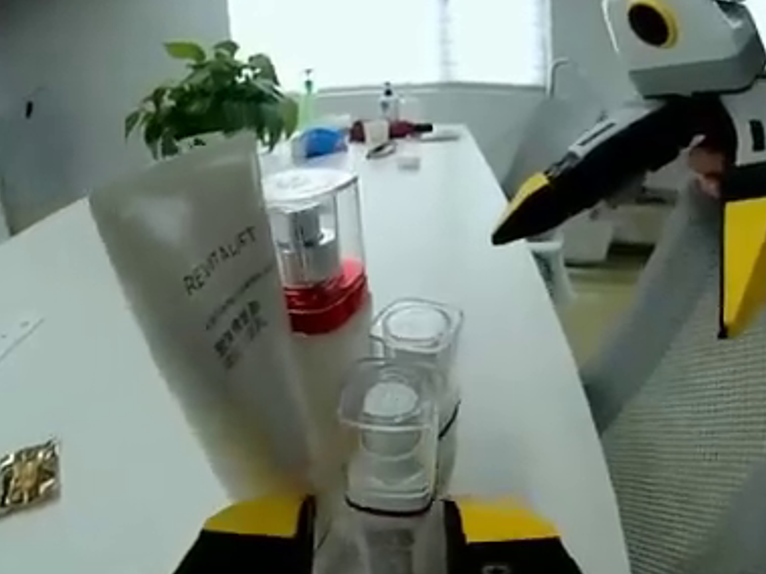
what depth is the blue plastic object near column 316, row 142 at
approx. 112.9 centimeters

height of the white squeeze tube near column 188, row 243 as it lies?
approx. 18.6 centimeters

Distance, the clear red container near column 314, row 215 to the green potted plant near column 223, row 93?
approx. 80.8 centimeters

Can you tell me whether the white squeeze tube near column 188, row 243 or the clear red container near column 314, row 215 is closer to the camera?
the white squeeze tube

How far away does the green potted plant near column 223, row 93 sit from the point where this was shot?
approx. 76.6 centimeters

